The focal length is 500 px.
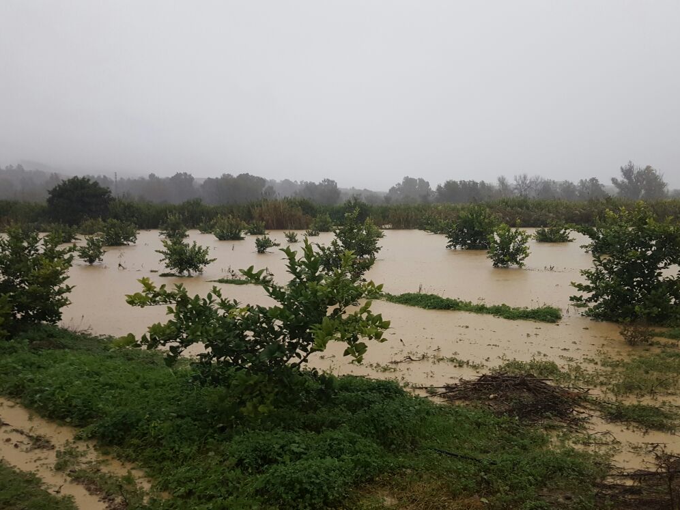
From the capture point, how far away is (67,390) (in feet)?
13.9

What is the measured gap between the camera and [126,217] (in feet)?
77.0

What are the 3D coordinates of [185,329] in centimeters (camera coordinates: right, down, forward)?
(-111, 54, 365)

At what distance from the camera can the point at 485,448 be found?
3.40 m

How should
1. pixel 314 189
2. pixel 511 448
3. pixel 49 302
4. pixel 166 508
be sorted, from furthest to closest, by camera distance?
pixel 314 189
pixel 49 302
pixel 511 448
pixel 166 508

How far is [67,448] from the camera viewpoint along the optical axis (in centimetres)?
354

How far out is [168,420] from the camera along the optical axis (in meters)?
3.68

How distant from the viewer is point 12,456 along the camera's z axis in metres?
3.47

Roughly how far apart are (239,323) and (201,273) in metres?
7.67

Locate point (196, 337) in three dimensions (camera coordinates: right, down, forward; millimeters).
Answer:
(-994, 574, 3505)

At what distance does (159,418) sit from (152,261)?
10.3 metres

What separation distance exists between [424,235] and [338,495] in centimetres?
1760

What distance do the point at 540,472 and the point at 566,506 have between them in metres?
0.32

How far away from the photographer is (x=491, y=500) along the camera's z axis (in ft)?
9.06

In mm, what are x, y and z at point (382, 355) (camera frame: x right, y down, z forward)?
(487, 1135, 5644)

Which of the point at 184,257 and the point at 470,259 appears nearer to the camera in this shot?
the point at 184,257

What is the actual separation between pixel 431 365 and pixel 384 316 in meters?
2.22

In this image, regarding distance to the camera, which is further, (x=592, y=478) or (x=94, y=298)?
(x=94, y=298)

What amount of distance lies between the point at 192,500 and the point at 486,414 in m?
2.29

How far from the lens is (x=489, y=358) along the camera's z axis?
5454 millimetres

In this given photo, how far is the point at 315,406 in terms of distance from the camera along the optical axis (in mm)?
3884

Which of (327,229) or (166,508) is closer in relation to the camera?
(166,508)

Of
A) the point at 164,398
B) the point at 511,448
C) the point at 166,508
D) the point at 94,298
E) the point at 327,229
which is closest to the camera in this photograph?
the point at 166,508
